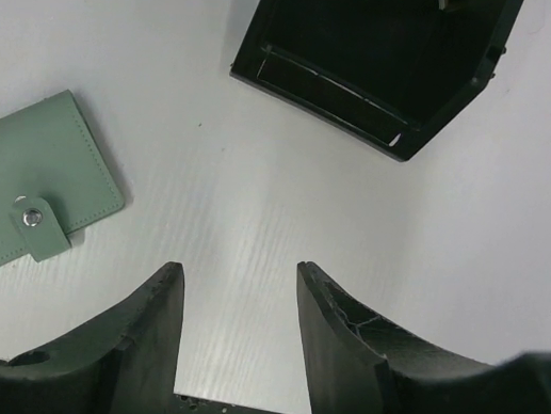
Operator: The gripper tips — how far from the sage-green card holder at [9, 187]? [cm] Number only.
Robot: 17.8
